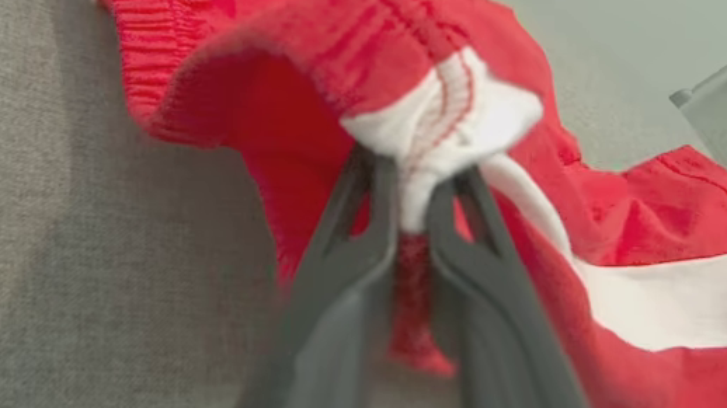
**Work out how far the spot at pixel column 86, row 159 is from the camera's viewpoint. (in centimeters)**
Around 17.7 cm.

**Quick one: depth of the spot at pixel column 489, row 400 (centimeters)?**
Around 6.7 cm.

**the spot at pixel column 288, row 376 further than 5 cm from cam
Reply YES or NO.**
YES.

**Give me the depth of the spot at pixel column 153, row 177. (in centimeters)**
Around 18.8 cm.

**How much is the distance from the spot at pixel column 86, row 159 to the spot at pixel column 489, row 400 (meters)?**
Around 0.141 m.

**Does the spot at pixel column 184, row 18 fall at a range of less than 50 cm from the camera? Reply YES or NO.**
YES.

